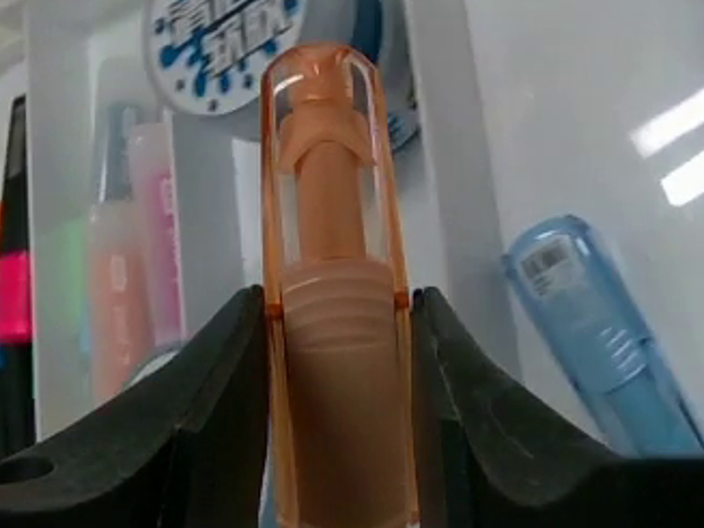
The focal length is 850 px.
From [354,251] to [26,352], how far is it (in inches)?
10.14

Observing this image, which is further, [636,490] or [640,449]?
[640,449]

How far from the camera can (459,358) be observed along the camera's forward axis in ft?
0.35

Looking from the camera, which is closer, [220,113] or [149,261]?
[220,113]

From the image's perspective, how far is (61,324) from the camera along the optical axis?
1.091 feet

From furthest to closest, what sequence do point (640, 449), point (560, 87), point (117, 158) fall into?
point (117, 158)
point (560, 87)
point (640, 449)

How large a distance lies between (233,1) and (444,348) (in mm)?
149

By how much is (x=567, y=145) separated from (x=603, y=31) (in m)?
0.04

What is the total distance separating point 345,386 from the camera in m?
0.13

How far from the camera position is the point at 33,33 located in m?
0.35

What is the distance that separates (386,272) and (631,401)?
0.11 m

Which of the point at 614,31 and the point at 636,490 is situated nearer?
the point at 636,490

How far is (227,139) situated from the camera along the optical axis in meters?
0.32

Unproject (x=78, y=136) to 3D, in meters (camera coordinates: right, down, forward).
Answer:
(-0.115, -0.054, 0.359)

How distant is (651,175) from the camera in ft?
0.76

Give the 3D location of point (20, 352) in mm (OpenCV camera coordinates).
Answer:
(-136, 36, 355)

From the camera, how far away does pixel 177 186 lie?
0.29 metres

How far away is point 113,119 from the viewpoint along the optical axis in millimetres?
342

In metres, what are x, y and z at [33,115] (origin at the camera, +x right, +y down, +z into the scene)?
(-0.129, -0.061, 0.344)

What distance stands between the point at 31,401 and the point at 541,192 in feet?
0.75

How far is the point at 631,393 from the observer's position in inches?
8.77

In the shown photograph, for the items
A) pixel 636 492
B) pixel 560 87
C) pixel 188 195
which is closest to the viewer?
pixel 636 492

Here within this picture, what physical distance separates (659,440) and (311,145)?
13.3cm
